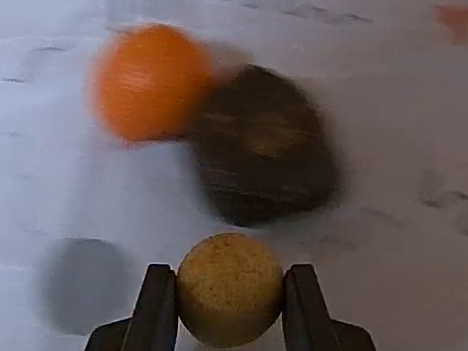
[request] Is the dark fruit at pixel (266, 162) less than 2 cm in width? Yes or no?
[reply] No.
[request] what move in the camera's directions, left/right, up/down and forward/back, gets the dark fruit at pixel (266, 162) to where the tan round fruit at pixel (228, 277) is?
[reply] Left by 1.1 cm, then down by 2.3 cm, then back by 3.8 cm.
